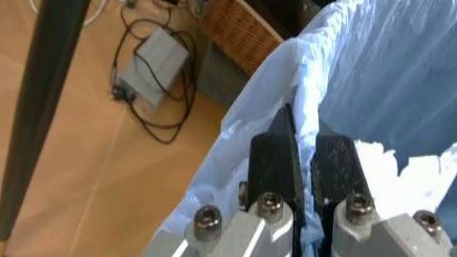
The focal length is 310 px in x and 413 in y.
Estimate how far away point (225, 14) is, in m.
1.04
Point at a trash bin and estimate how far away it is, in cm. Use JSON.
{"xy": [403, 65], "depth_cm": 21.7}
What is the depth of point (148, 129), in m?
0.97
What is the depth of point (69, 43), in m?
0.39
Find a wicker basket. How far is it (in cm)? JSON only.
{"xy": [233, 25], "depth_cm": 105.3}
